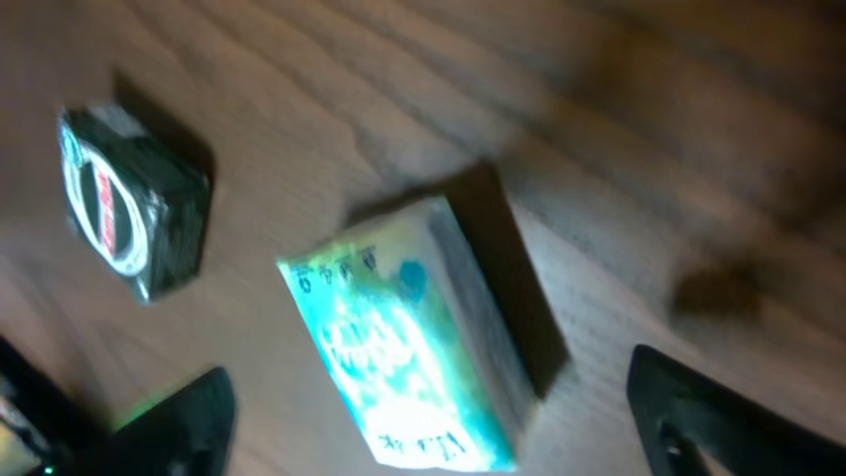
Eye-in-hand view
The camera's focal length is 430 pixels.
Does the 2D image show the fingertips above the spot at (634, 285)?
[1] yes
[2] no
[2] no
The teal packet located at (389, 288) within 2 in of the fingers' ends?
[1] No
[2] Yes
[2] Yes
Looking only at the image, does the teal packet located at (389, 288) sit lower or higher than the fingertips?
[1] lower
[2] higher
[2] higher
